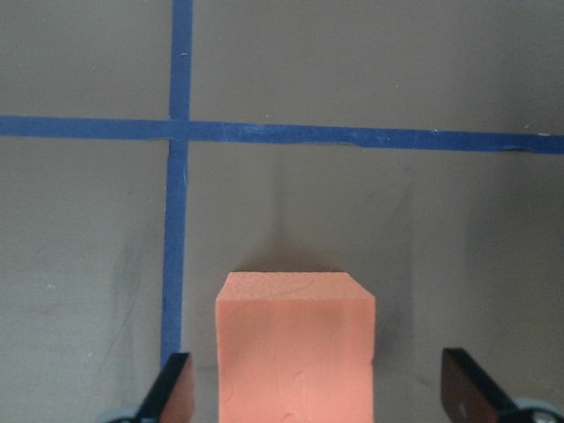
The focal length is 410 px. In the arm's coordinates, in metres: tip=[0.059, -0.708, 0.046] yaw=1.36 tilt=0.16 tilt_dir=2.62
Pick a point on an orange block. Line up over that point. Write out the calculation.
Orange block: at (296, 330)
Spot straight below the gripper: (314, 360)
Error right in the image ≈ -0.007 m
Error up in the image ≈ 0.015 m
Image right, in the arm's axes = (cos(yaw), sin(yaw)) = (cos(1.36), sin(1.36)) = (0.209, 0.978)
Image up, in the arm's axes = (-sin(yaw), cos(yaw)) = (-0.978, 0.209)
Move = error right * image right + error up * image up = -0.007 * (0.209, 0.978) + 0.015 * (-0.978, 0.209) = (-0.016, -0.004) m
Target = tip + move = (0.059, -0.708) + (-0.016, -0.004) = (0.043, -0.712) m
Length of the move = sqrt((-0.016)^2 + (-0.004)^2) = 0.016 m
Lined up already (within 0.02 m)? 0.016 < 0.02, so yes
